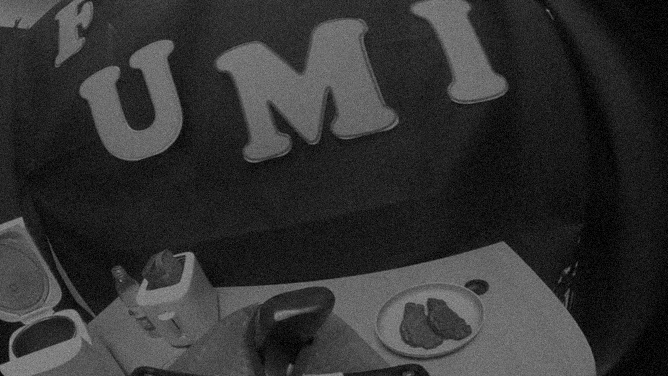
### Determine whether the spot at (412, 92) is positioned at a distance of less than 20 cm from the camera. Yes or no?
No.

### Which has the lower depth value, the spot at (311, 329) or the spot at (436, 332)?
The spot at (311, 329).

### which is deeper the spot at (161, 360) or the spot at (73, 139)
The spot at (73, 139).

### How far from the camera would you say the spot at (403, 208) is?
~63.2 cm.

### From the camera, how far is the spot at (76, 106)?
~51.1 cm.

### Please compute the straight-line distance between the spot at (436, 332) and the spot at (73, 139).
~106.9 cm.

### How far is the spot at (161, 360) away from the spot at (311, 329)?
~58.9 cm.

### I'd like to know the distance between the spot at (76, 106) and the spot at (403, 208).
~96.6 cm.

